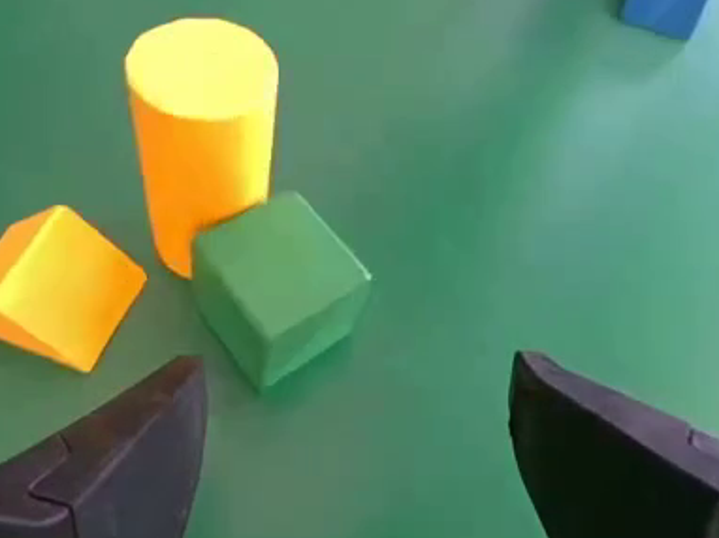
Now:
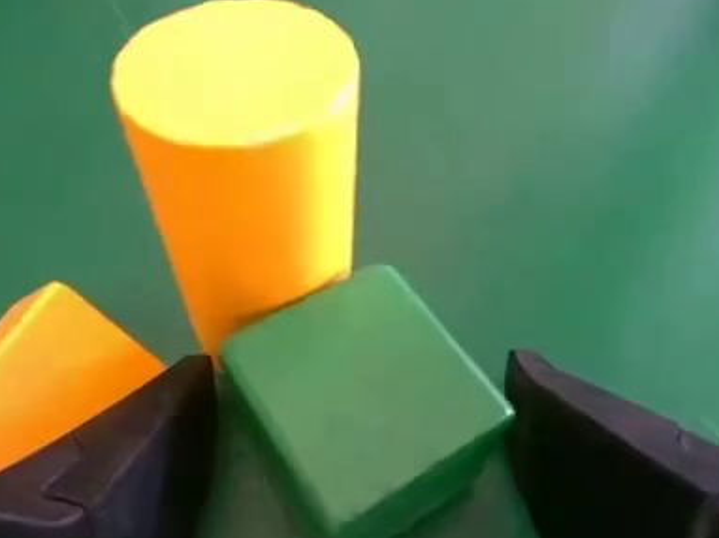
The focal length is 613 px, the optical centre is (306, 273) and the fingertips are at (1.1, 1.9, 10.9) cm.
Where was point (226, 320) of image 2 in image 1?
[183, 231]
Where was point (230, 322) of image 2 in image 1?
[186, 232]
